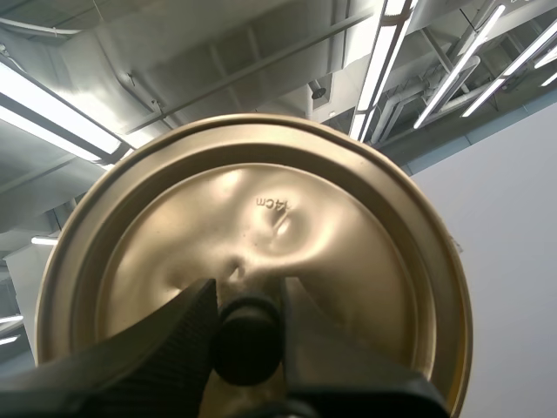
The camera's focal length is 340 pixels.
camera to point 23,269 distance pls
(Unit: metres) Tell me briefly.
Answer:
It's about 2.65 m away.
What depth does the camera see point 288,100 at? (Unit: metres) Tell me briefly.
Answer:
2.33 m.
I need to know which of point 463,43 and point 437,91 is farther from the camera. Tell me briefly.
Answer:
Point 437,91.
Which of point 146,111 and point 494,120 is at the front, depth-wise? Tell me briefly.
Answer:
It looks like point 146,111 is nearer.
